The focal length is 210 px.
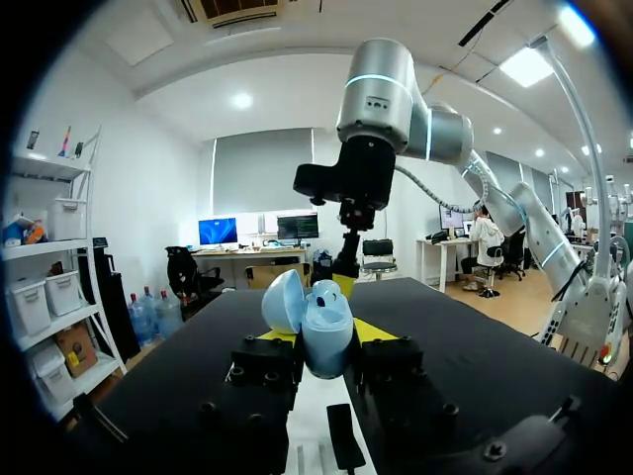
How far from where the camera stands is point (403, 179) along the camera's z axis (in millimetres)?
2777

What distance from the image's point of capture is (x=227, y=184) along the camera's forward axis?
8.779 ft

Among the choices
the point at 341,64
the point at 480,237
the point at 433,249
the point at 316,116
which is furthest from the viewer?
the point at 433,249

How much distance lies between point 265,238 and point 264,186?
2.377ft

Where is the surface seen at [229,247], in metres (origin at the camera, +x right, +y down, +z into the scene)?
(-1.230, 0.081, 2.459)

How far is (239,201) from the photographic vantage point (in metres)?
2.69

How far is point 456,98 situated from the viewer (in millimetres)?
1717

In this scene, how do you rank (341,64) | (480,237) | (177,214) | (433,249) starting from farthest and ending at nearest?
1. (433,249)
2. (177,214)
3. (480,237)
4. (341,64)

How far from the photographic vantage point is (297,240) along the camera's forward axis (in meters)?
2.65

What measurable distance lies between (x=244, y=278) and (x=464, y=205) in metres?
3.47

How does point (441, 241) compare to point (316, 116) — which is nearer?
point (441, 241)

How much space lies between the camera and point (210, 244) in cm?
247.4

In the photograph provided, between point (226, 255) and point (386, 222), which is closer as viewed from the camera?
point (226, 255)

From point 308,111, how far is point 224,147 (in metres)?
1.38

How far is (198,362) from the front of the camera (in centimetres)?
24.7

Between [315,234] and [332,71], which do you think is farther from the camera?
[315,234]

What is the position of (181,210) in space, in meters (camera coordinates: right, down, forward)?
(-1.962, -0.423, 2.306)

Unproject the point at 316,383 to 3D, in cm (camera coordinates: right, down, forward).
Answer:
(-1.2, 18.0, 22.0)

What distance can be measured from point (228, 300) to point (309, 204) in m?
2.31

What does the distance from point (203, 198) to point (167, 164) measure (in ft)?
2.64

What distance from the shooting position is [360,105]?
0.662 ft

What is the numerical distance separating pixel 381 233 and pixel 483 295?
1664 millimetres

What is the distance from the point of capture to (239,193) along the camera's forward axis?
269.3cm
